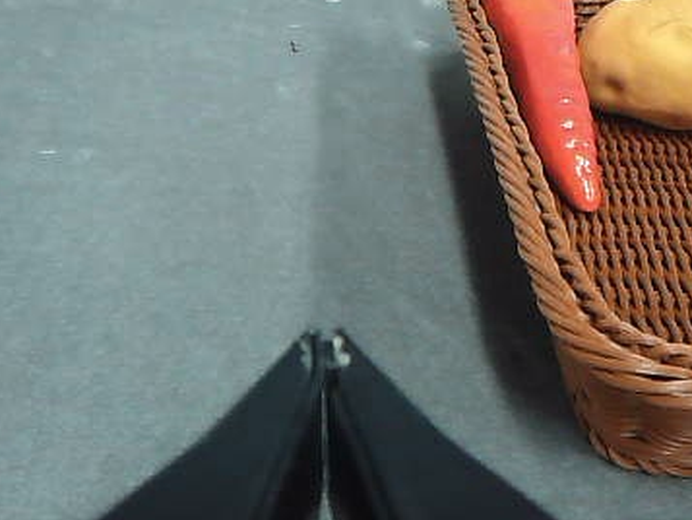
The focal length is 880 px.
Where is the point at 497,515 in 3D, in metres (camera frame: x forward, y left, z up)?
(0.082, -0.014, -0.023)

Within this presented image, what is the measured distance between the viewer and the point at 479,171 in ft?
1.306

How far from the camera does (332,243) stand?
0.346 meters

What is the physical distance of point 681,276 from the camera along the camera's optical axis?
332mm

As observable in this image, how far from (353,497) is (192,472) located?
0.020 m

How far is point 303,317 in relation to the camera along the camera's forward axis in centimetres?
31.1

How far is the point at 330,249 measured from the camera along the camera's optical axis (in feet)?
1.125

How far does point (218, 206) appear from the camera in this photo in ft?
1.177

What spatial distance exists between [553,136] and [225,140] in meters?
0.147

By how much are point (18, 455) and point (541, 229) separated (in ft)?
0.533

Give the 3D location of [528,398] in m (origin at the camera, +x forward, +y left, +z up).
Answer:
(0.289, -0.058, -0.044)

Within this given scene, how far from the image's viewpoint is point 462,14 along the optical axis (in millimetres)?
389

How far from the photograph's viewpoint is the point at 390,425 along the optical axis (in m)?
0.100

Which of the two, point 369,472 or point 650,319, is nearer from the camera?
point 369,472

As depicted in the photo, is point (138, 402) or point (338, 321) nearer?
point (138, 402)

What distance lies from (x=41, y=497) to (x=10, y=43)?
301 millimetres

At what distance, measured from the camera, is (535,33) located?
14.96 inches

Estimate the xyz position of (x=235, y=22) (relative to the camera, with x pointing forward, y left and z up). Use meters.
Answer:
(0.511, 0.066, 0.141)

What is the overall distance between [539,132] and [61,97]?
228 millimetres

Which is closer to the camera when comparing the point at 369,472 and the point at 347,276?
the point at 369,472

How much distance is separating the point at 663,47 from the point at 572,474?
20.4cm

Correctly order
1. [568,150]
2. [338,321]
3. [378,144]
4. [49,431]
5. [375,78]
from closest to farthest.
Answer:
[49,431]
[338,321]
[568,150]
[378,144]
[375,78]

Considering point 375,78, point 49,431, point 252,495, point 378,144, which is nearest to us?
point 252,495
